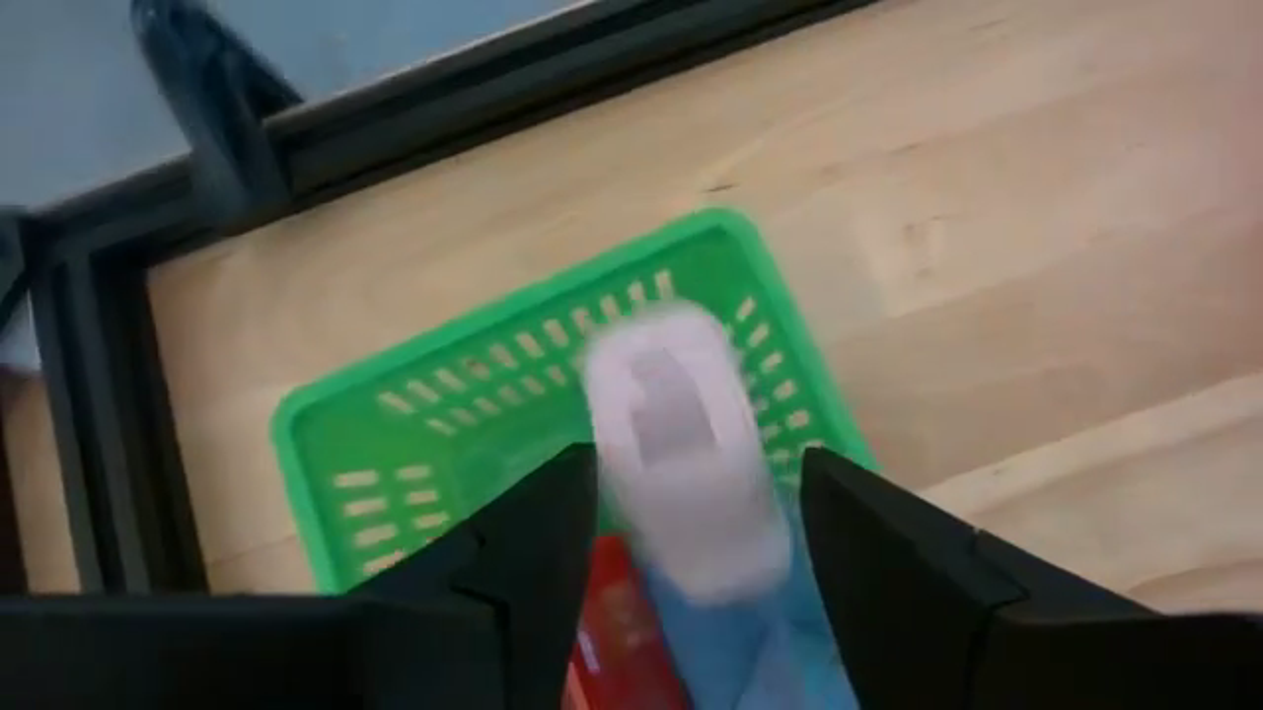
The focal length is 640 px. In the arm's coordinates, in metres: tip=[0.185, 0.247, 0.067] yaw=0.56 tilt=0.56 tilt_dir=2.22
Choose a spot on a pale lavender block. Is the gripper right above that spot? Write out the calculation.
Pale lavender block: pixel (677, 444)
Going straight down, the gripper lands at: (693, 478)
Error right in the image ≈ -0.003 m
Error up in the image ≈ 0.008 m
Image right, in the arm's axes = (cos(yaw), sin(yaw)) = (cos(0.56), sin(0.56)) = (0.847, 0.531)
Image up, in the arm's axes = (-sin(yaw), cos(yaw)) = (-0.531, 0.847)
Move = error right × image right + error up × image up = -0.003 × (0.847, 0.531) + 0.008 × (-0.531, 0.847) = (-0.007, 0.005) m
Target = tip + move = (0.185, 0.247) + (-0.007, 0.005) = (0.178, 0.252) m
Distance to move = √((-0.007)² + 0.005²) = 0.009 m
Lined up (within 0.02 m)? 0.009 < 0.02, so yes
